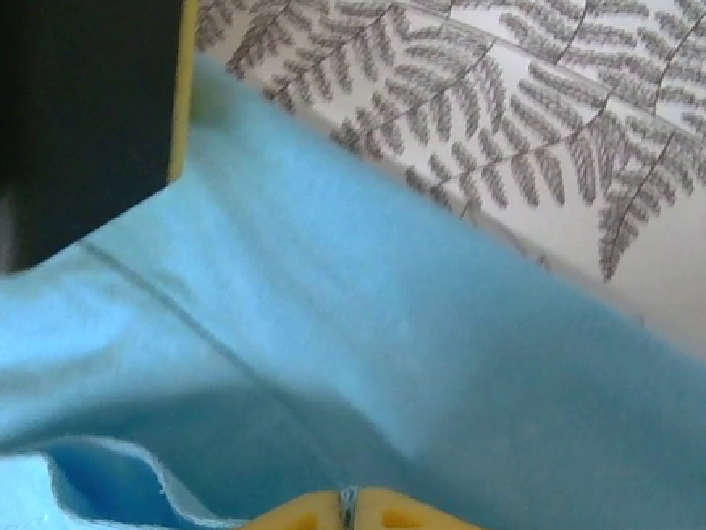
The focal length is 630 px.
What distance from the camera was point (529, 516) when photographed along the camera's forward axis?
4.13 inches

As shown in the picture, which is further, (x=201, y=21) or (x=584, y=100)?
(x=201, y=21)

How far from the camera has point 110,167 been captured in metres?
0.100

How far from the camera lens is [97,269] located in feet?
0.444

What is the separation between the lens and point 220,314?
0.127m

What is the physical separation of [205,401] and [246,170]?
0.158 feet

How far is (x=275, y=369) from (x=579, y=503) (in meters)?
0.059

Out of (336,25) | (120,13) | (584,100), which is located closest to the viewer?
(120,13)

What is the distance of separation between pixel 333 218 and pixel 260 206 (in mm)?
16

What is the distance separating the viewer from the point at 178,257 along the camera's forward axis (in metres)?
0.132

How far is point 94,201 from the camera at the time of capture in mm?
98

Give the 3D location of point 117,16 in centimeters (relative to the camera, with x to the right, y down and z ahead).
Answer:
(-3.6, -3.7, 9.5)

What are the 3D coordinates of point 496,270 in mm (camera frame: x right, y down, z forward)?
(26, 1, 117)

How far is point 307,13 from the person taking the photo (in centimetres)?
14.3

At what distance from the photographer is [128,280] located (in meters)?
0.133

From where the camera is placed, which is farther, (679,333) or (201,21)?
(201,21)

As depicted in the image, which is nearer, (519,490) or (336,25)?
(519,490)

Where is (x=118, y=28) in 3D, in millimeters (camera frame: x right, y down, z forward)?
(-36, -36, 96)

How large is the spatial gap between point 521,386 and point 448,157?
4.7 centimetres

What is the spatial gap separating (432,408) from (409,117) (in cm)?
5.9

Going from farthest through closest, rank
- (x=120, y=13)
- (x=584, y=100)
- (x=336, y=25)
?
(x=336, y=25), (x=584, y=100), (x=120, y=13)

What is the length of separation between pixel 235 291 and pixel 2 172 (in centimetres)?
5.2

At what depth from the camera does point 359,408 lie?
116 mm
